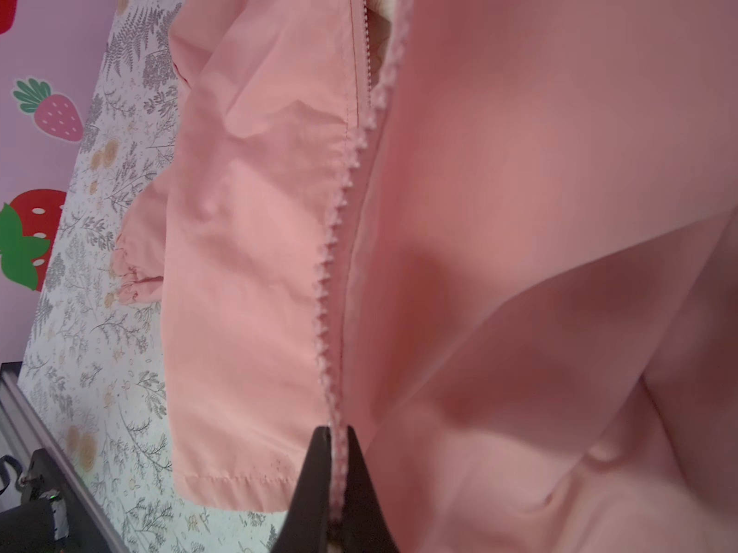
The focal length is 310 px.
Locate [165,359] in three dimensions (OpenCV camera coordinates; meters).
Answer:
(-0.122, 0.047, 0.174)

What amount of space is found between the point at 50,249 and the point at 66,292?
0.162m

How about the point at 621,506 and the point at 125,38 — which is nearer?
the point at 621,506

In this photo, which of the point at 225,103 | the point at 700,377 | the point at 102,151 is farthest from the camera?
the point at 102,151

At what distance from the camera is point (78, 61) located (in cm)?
45.9

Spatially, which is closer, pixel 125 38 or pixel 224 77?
pixel 224 77

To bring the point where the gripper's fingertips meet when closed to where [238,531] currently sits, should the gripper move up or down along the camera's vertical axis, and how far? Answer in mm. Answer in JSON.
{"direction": "down", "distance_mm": 133}

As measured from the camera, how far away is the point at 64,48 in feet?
1.446

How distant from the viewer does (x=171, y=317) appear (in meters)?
0.174

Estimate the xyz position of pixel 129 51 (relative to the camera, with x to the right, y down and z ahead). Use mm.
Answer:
(-345, -304, 404)

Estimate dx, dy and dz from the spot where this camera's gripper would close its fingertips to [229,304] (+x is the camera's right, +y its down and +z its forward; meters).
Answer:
(-0.066, -0.034, 0.069)

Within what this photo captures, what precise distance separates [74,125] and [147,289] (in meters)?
0.414

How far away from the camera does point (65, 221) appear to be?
1.401ft

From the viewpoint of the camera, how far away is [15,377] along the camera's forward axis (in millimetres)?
444

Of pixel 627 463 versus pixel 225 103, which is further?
pixel 225 103

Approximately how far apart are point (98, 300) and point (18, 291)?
264 mm

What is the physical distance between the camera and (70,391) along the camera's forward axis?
362 millimetres

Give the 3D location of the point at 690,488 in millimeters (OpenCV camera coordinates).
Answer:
(116, 72, 129)

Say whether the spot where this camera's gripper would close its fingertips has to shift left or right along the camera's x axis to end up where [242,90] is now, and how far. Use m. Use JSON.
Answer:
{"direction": "left", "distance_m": 0.074}

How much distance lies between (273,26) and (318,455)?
0.763 feet

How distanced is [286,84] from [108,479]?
407mm

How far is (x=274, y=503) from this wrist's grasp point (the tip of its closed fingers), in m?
0.116

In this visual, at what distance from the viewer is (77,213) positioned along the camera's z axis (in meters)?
0.415

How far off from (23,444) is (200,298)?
0.498 m

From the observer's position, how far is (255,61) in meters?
0.198

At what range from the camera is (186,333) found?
171 mm

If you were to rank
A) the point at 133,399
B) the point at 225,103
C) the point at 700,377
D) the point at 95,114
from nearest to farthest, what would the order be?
the point at 700,377
the point at 225,103
the point at 133,399
the point at 95,114
